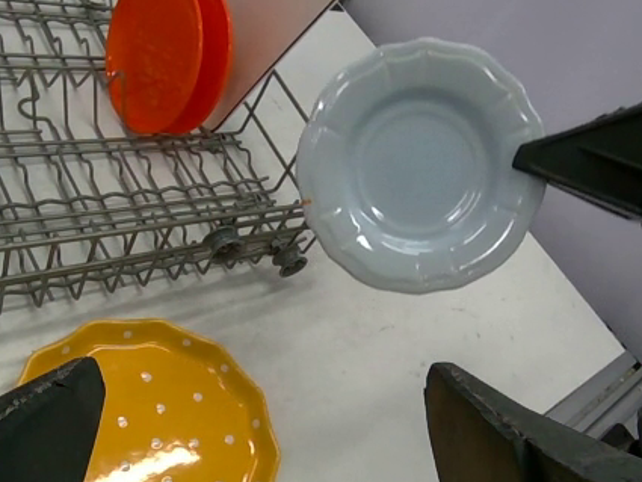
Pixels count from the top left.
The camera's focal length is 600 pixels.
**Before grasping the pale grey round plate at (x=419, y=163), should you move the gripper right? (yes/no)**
Yes.

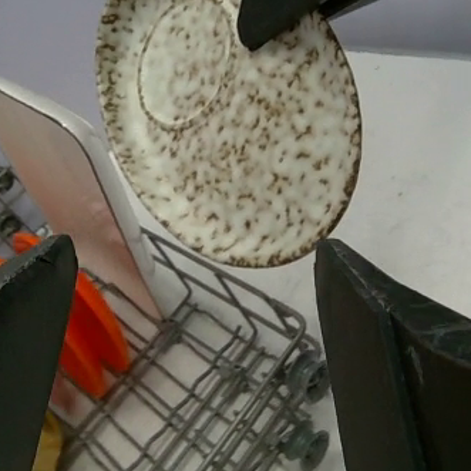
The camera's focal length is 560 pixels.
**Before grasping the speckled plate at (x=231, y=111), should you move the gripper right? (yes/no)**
Yes.

